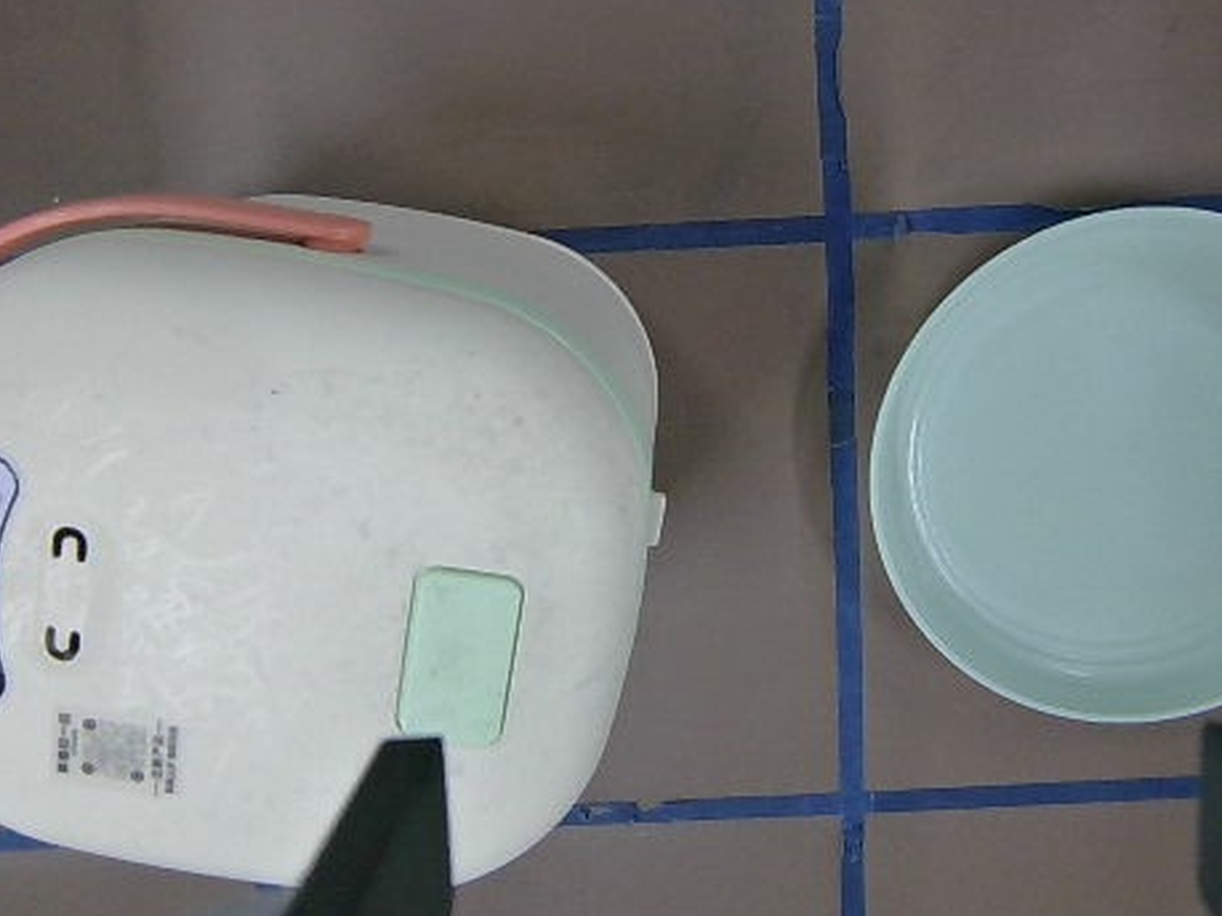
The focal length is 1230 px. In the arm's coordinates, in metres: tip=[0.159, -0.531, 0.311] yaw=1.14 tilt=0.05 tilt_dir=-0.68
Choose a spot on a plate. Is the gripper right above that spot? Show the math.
Plate: at (1140, 448)
Going straight down, the gripper lands at: (767, 348)
Error right in the picture ≈ 0.141 m
Error up in the picture ≈ -0.040 m
Picture right, in the arm's axes = (cos(yaw), sin(yaw)) = (cos(1.14), sin(1.14)) = (0.418, 0.909)
Picture up, in the arm's axes = (-sin(yaw), cos(yaw)) = (-0.909, 0.418)
Move = error right · picture right + error up · picture up = 0.141 · (0.418, 0.909) + (-0.040) · (-0.909, 0.418) = (0.095, 0.111) m
Goal = tip + move = (0.159, -0.531) + (0.095, 0.111) = (0.254, -0.420) m
Length of the move = √(0.095² + 0.111²) = 0.146 m
Lined up (within 0.02 m)? 0.146 ≥ 0.02, so no
